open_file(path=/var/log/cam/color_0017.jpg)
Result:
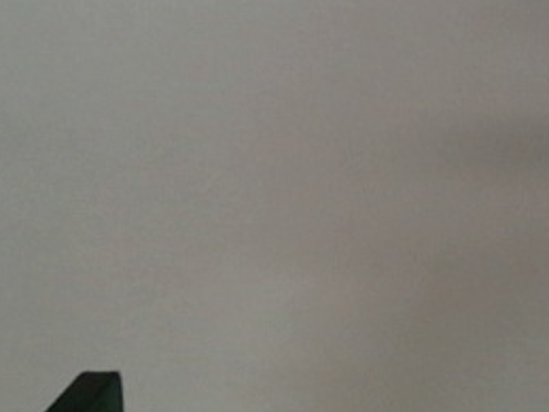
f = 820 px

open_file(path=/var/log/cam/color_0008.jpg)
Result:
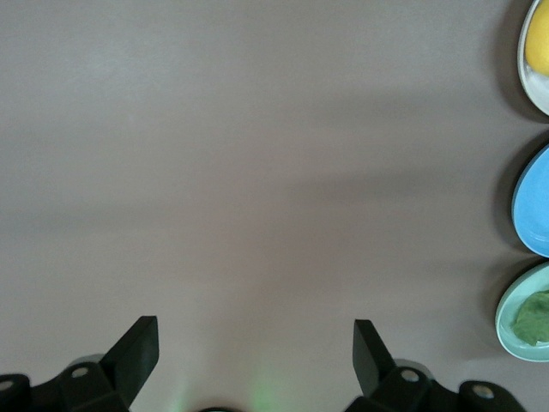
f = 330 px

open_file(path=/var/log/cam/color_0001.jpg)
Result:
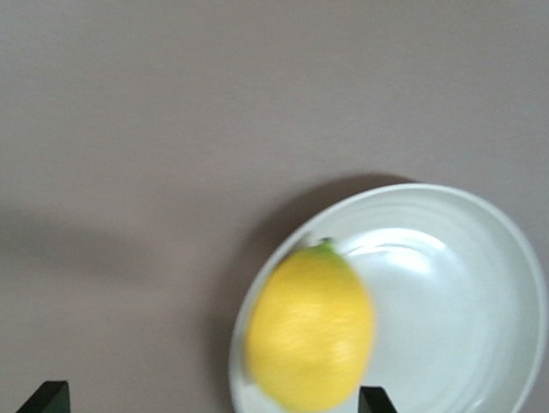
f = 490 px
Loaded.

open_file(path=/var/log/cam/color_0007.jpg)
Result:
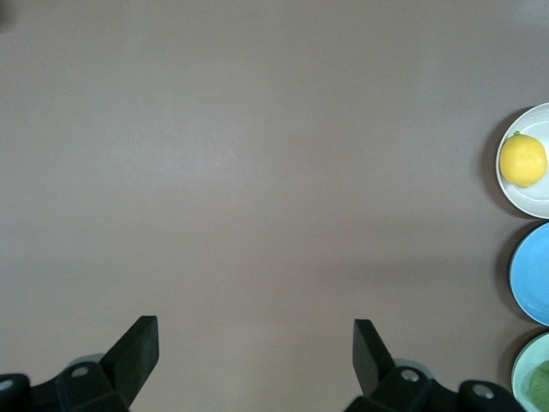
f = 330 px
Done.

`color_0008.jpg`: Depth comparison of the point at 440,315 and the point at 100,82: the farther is the point at 440,315.
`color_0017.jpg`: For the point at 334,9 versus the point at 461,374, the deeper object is the point at 461,374.
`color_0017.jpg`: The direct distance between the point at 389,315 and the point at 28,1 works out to 324 millimeters.
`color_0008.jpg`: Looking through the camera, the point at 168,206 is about 446 millimeters away.
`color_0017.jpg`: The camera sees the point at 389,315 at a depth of 601 millimeters.
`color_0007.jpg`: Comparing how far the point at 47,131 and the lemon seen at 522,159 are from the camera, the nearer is the lemon seen at 522,159.
